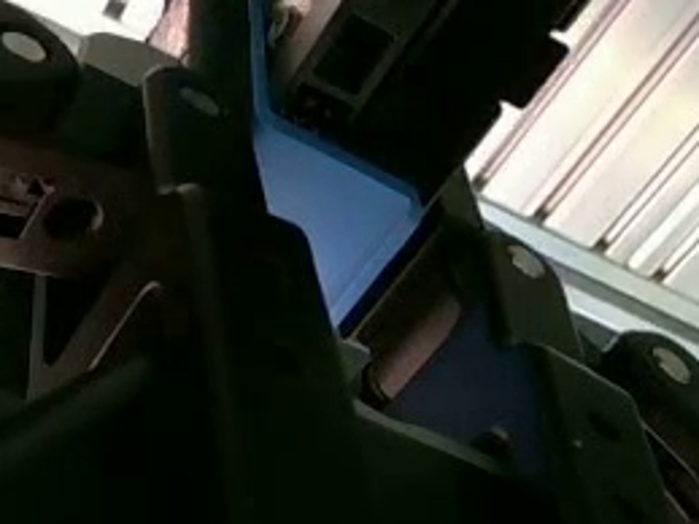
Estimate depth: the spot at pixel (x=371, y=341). 136 millimeters
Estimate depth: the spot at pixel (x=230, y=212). 98 millimeters
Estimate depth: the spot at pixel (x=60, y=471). 73 millimeters
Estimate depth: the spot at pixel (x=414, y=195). 137 millimeters
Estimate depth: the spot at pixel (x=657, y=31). 499 millimeters
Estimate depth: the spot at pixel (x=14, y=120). 100 millimeters
